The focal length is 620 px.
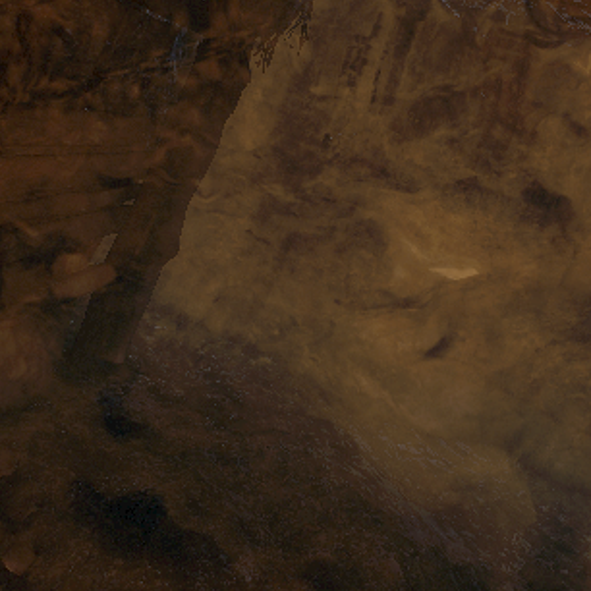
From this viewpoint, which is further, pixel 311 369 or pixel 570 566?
pixel 311 369

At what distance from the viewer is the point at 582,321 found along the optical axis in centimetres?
681

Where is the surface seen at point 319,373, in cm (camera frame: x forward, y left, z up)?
(706, -31, -81)

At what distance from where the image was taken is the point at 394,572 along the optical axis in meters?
4.87

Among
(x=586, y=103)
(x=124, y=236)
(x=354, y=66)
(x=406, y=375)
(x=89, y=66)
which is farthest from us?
(x=406, y=375)

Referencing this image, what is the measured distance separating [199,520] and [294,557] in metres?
0.74

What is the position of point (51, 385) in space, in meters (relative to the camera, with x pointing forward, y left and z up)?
(5.41, 1.85, -0.64)

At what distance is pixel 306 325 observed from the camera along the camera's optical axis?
7.34m

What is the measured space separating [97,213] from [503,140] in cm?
399

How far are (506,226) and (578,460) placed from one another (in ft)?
9.91

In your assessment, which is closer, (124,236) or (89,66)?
(89,66)

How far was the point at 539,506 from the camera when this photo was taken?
6.96 m

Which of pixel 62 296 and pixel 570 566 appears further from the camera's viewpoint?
pixel 570 566

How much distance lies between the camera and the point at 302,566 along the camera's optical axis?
4.75 meters

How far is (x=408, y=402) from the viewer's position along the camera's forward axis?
729cm

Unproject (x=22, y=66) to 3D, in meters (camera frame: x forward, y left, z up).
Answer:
(3.30, 1.39, 1.20)

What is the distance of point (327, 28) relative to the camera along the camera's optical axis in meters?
6.66

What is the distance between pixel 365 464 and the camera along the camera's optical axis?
6.16m

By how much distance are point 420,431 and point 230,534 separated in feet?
10.7

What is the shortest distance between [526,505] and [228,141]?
5.20 metres

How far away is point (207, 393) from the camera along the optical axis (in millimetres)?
6471

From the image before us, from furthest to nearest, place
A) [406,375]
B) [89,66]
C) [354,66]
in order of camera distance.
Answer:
1. [406,375]
2. [354,66]
3. [89,66]

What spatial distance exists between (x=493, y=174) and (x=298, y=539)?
12.8 ft
